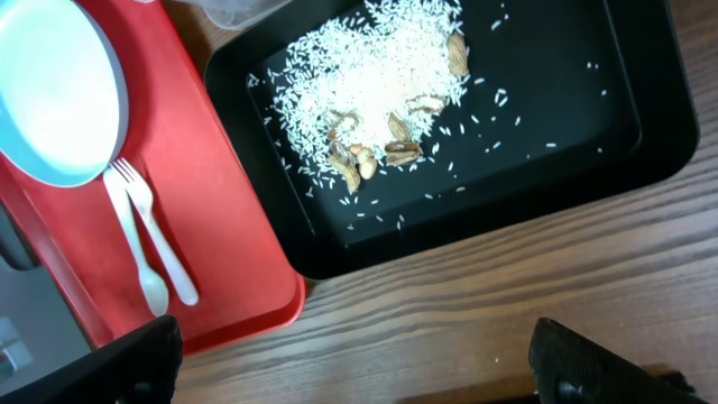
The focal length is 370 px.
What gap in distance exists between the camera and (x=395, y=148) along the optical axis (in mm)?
272

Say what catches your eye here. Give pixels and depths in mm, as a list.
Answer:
- black tray (628, 124): 232 mm

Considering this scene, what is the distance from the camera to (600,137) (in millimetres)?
238

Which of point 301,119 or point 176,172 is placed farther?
point 176,172

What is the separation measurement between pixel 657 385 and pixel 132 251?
1.359ft

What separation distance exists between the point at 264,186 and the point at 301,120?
6.0cm

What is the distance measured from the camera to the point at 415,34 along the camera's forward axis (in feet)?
0.813

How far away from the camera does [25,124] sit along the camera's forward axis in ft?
1.213

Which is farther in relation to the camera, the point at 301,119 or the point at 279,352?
the point at 279,352

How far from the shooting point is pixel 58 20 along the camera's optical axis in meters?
0.323

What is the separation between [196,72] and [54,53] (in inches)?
6.26

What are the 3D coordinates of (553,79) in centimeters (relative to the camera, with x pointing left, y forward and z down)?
(-12.9, 23.5, -8.0)

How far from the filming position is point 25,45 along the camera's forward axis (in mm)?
341

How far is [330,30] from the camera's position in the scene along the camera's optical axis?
264 millimetres

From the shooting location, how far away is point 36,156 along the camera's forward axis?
37.2cm

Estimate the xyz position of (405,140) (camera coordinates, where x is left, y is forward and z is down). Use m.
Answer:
(-0.037, 0.269, -0.045)

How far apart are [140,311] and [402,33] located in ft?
1.298
